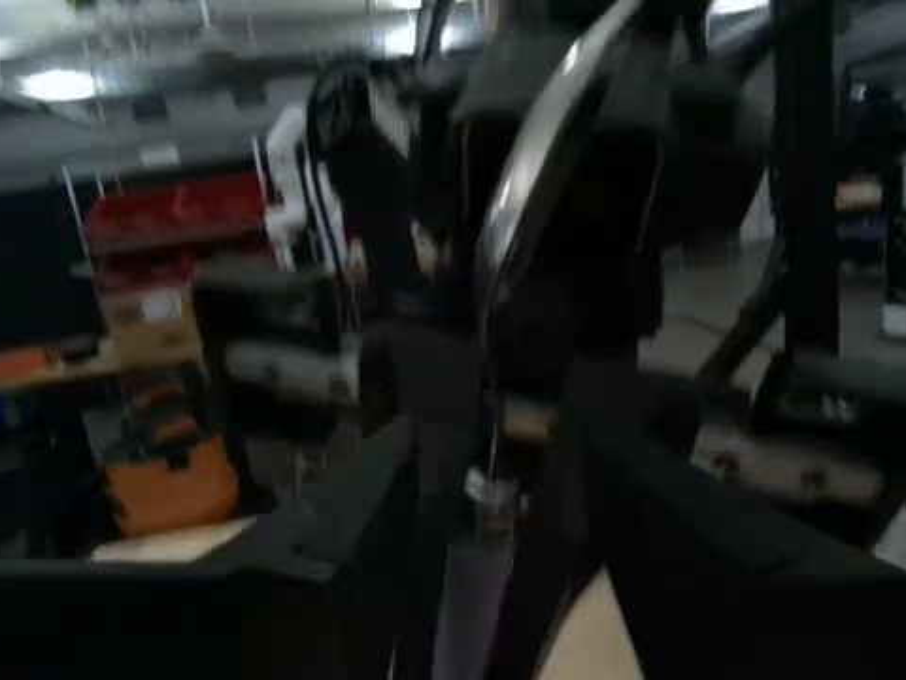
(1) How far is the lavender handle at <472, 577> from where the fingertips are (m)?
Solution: ~0.026 m
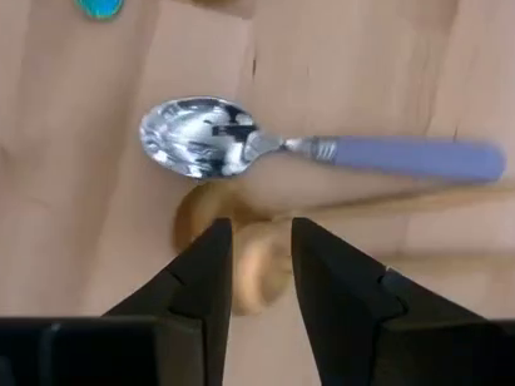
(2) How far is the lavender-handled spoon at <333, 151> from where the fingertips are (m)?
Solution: ~0.079 m
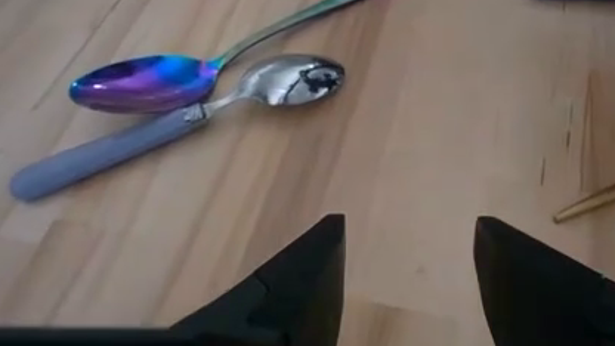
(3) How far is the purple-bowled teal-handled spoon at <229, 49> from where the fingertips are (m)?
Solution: ~0.196 m
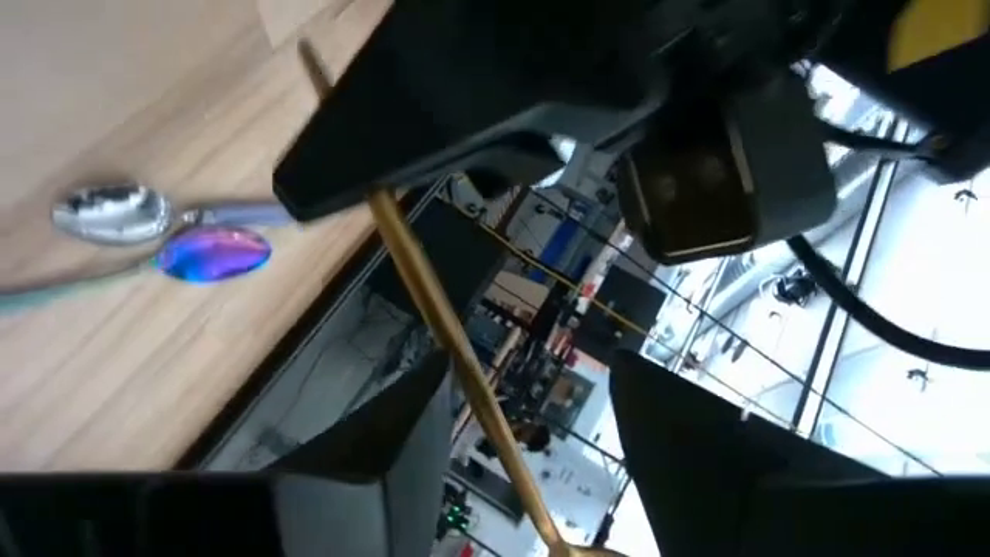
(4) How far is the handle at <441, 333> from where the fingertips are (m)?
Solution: ~0.024 m
